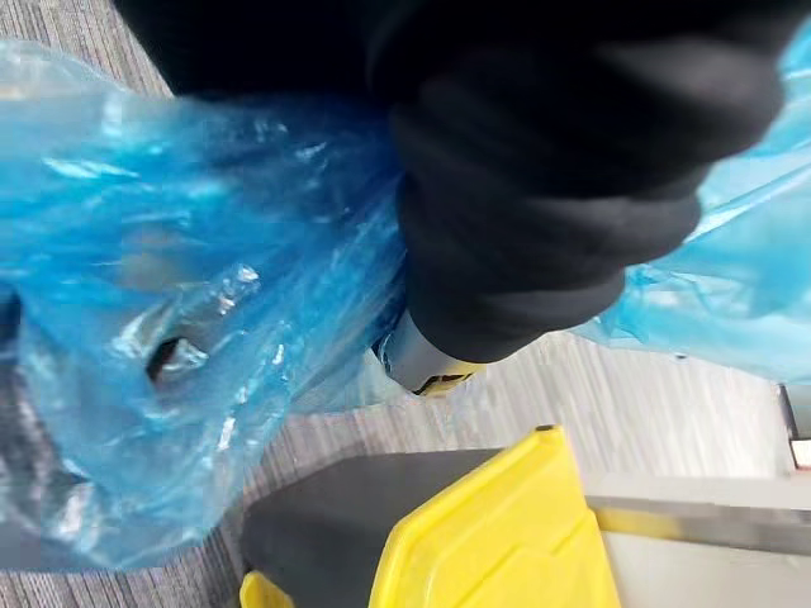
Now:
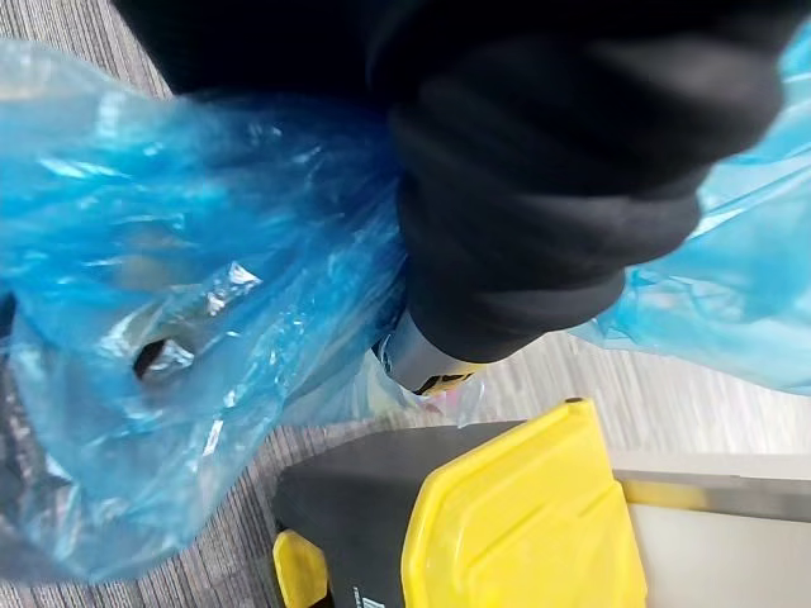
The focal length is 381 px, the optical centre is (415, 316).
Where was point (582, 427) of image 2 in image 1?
[553, 456]
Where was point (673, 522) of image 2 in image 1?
[649, 551]
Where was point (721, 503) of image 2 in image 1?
[698, 532]
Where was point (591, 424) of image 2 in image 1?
[562, 452]
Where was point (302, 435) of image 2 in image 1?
[270, 464]
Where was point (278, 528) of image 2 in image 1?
[245, 568]
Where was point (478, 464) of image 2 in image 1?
[447, 509]
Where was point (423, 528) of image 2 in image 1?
[387, 588]
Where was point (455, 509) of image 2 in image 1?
[421, 565]
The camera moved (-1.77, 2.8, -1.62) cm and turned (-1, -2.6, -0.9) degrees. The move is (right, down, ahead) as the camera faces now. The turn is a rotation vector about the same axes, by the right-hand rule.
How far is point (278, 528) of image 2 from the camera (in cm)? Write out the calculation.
In image 1: (245, 568)
Lens distortion: small
Without the rotation = (245, 568) rotated by (1, 2.6, 0.9) degrees = (263, 551)
Disparity in y = 551 - 528 = 23 px
Pixels from centre = 551 - 316 = 235 px
Depth = (focal length · move down - pixels from centre · move ahead) / disparity = (381 · 2.8 - 235 · (-1.62)) / 23 = (1066.8 - (-380.7)) / 23 = 1447.5 / 23 = 62.9 cm
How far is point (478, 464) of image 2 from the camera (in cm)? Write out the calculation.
In image 1: (447, 509)
Lens distortion: small
Without the rotation = (447, 509) rotated by (1, 2.6, 0.9) degrees = (461, 502)
Disparity in y = 502 - 464 = 38 px
Pixels from centre = 502 - 316 = 186 px
Depth = (focal length · move down - pixels from centre · move ahead) / disparity = (381 · 2.8 - 186 · (-1.62)) / 38 = (1066.8 - (-301.32)) / 38 = 1368.12 / 38 = 36.0 cm
